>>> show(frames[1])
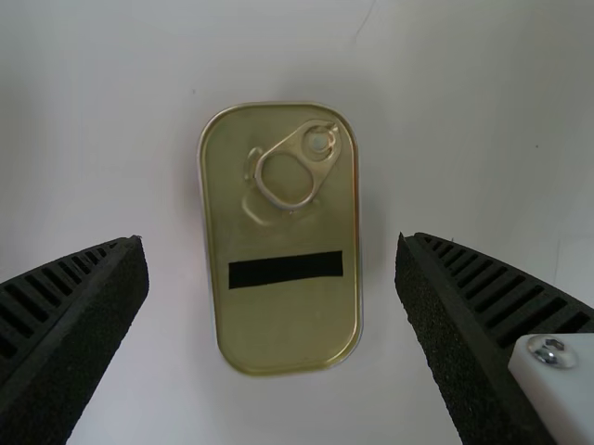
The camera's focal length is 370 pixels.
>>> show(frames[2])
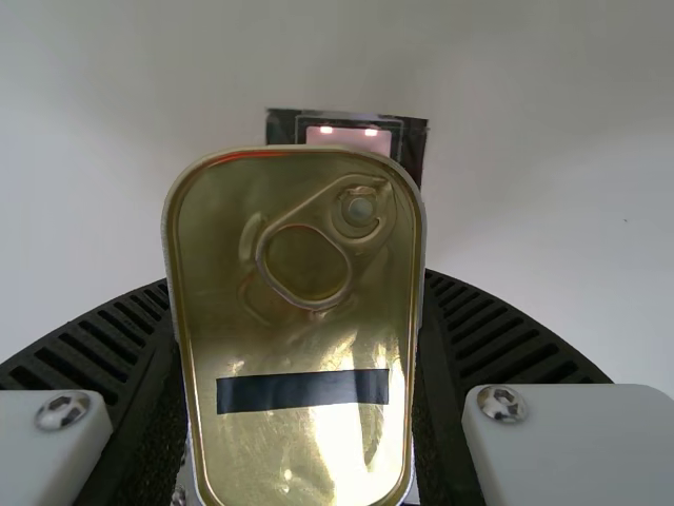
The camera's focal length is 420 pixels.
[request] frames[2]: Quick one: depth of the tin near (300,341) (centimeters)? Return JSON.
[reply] {"value_cm": 9.0}
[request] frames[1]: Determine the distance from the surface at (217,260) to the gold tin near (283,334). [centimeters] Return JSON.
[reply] {"value_cm": 3.7}
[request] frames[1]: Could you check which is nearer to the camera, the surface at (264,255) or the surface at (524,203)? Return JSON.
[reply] {"value": "surface at (264,255)"}
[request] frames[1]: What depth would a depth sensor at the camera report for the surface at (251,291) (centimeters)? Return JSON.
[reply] {"value_cm": 13.2}
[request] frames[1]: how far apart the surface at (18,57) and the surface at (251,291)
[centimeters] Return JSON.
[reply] {"value_cm": 13.4}
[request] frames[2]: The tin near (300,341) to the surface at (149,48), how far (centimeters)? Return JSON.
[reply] {"value_cm": 15.1}
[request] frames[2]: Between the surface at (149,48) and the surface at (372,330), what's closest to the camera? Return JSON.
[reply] {"value": "surface at (372,330)"}
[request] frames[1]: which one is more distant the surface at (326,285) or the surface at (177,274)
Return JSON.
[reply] {"value": "surface at (177,274)"}
